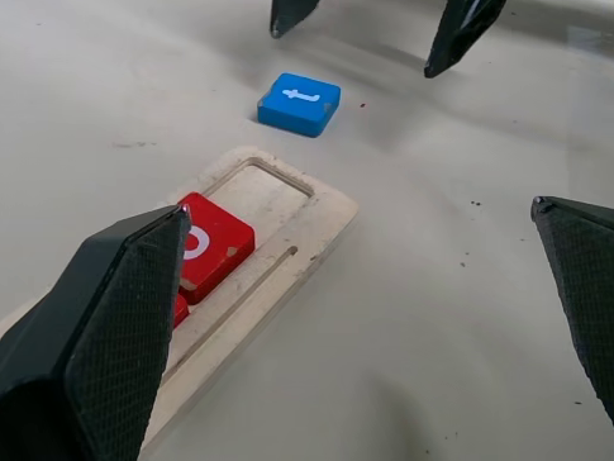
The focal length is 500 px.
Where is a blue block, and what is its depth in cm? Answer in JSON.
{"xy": [300, 103], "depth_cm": 22.9}
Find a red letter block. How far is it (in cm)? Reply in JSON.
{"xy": [219, 245], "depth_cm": 16.6}
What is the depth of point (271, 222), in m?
0.187
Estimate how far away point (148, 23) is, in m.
0.291
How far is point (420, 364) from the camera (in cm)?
15.0
